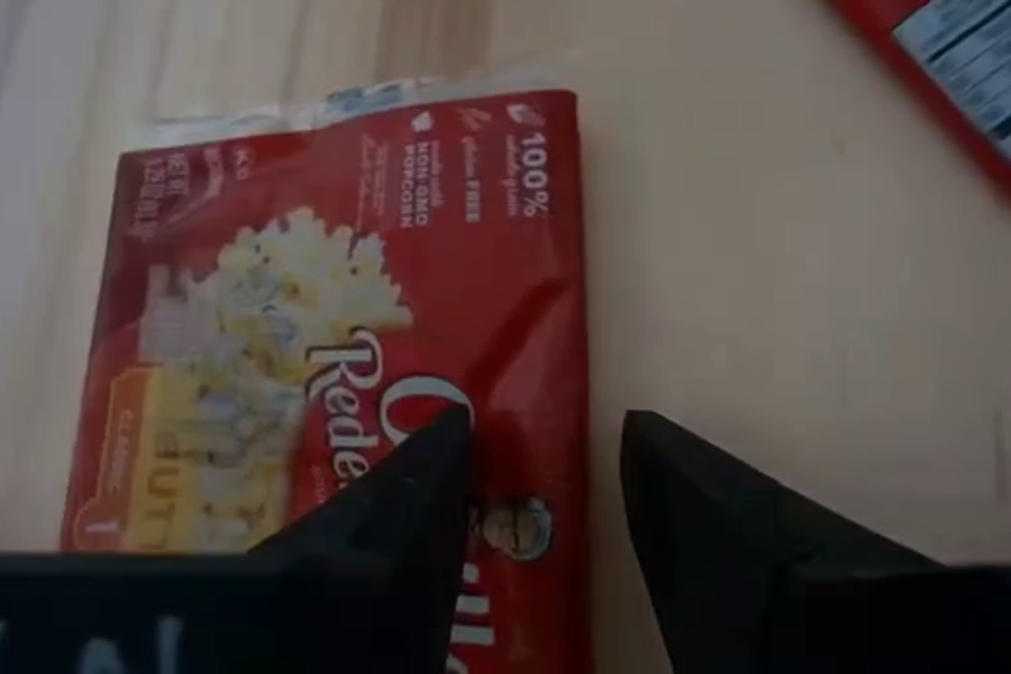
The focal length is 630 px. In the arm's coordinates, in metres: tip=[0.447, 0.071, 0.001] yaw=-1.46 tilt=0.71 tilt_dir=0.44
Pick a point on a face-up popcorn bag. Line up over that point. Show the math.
Face-up popcorn bag: pixel (350, 344)
Where the gripper would land: (557, 440)
Gap right in the picture: about -0.036 m
Gap up in the picture: about 0.018 m
Picture right, in the arm's axes = (cos(yaw), sin(yaw)) = (cos(-1.46), sin(-1.46)) = (0.111, -0.994)
Picture up, in the arm's axes = (-sin(yaw), cos(yaw)) = (0.994, 0.111)
Move = gap right * picture right + gap up * picture up = -0.036 * (0.111, -0.994) + 0.018 * (0.994, 0.111) = (0.014, 0.038) m
Goal = tip + move = (0.447, 0.071) + (0.014, 0.038) = (0.461, 0.109) m
Distance to move = sqrt(0.014^2 + 0.038^2) = 0.040 m
Lined up to begin with (within 0.02 m)? 0.040 >= 0.02, so no
